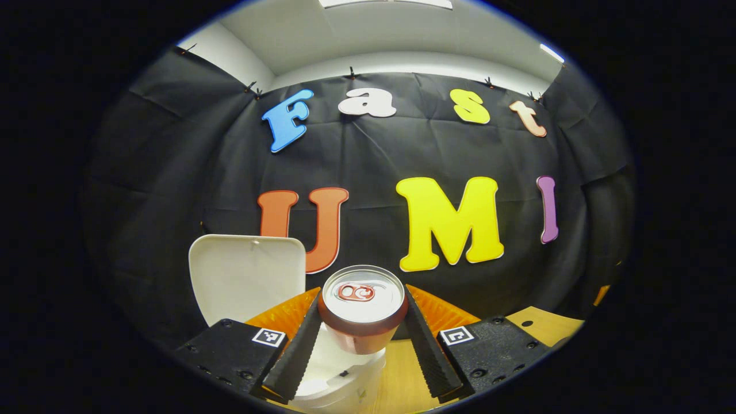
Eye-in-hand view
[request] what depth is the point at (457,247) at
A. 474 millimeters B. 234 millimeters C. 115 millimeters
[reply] A. 474 millimeters
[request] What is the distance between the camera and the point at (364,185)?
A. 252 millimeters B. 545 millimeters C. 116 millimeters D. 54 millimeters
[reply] B. 545 millimeters
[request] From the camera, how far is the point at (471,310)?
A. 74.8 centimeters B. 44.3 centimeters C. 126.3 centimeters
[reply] B. 44.3 centimeters
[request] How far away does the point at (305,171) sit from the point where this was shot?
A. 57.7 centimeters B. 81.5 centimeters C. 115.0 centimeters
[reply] A. 57.7 centimeters
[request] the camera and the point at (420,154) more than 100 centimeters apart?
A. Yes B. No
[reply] B. No
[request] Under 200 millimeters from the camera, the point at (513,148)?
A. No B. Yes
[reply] A. No
